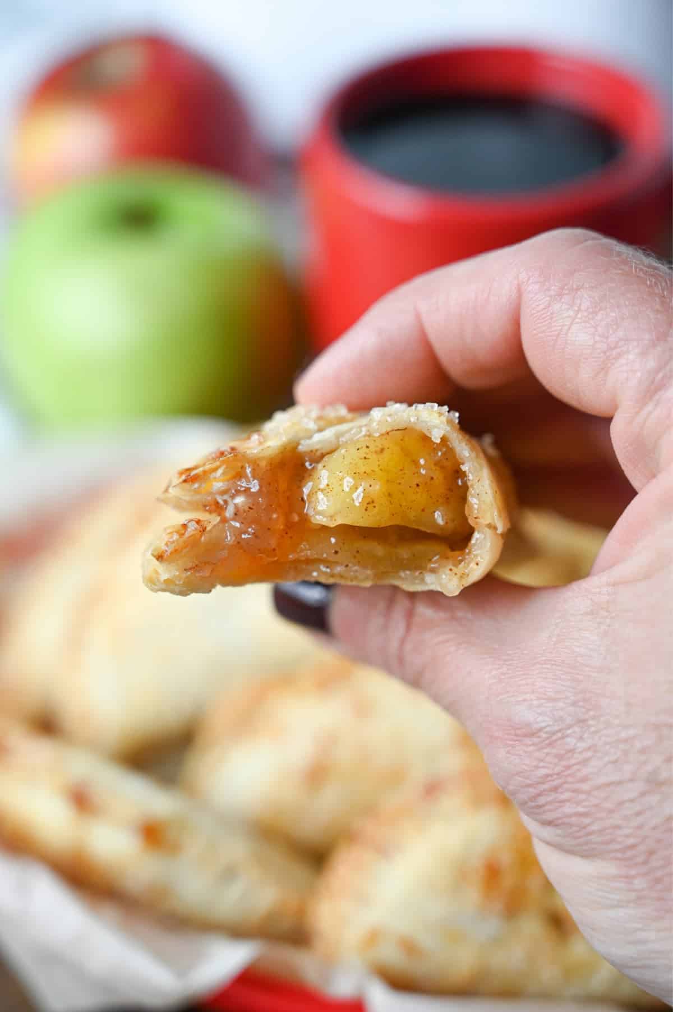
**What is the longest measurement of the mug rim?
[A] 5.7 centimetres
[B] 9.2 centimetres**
B

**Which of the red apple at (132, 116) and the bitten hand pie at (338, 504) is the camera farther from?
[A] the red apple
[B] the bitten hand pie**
A

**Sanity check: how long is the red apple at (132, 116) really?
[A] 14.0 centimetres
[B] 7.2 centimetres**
B

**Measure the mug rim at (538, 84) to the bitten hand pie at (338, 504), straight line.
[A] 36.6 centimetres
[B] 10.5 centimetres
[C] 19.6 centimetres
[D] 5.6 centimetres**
C

